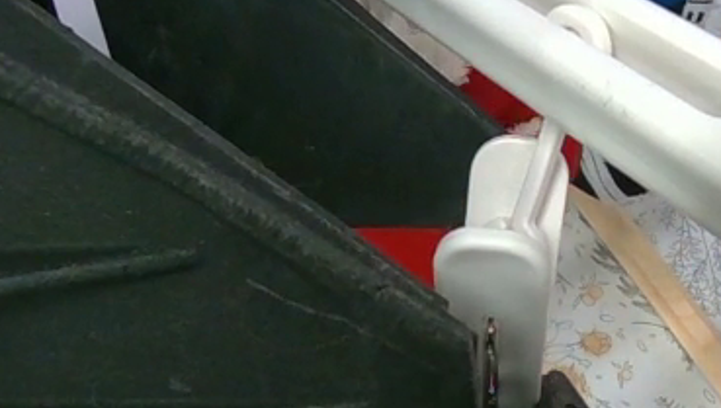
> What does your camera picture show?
It shows a close-up of dark, scuffed panels beside a white plastic frame with a clip-like part, above a floral-patterned surface.
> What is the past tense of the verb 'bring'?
Brought.
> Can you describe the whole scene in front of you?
I see scuffed, dark green or blackish panels filling much of the left side, with a white plastic frame and a clip-like piece on the right. Behind them are something red, a pale surface with a floral pattern and a light wooden strip.
> The clip at (x=495, y=301) is how far from pixel (x=57, y=205)? Answer in mm. No need to be exact.
About 53 millimeters
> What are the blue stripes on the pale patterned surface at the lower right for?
That surface has a floral pattern, not blue stripes.
